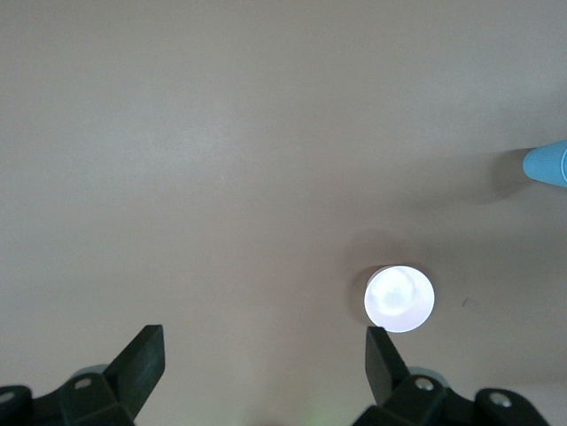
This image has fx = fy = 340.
the surface at [113, 300] depth value	25.2 inches
viewer distance to the surface at [244, 79]	22.8 inches
spatial distance the surface at [113, 300] to the surface at [219, 138]	14.3 inches
distance from the surface at [423, 243] to the surface at [439, 406]	21.6 inches
